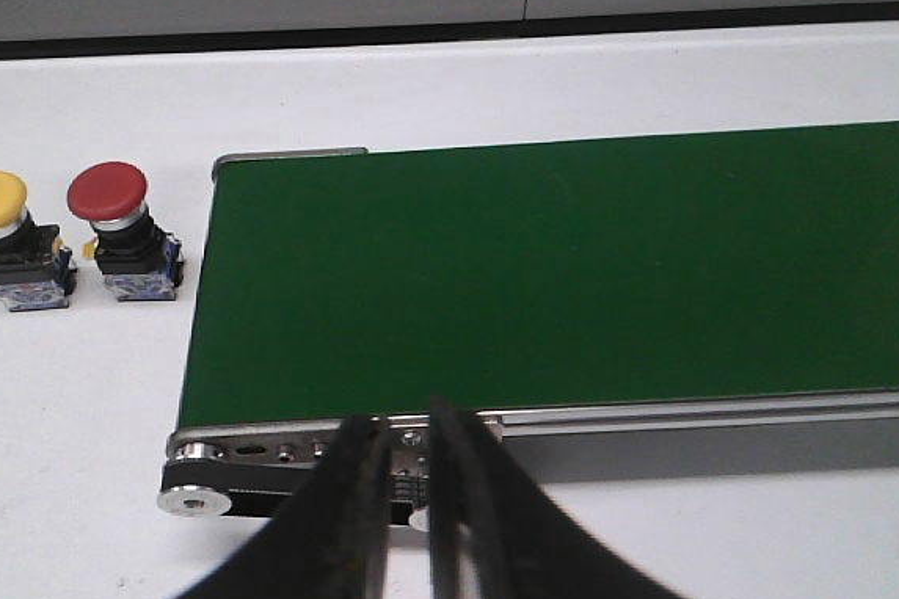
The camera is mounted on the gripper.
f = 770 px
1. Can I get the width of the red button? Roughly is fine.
around 4 cm
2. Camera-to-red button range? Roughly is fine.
around 38 cm
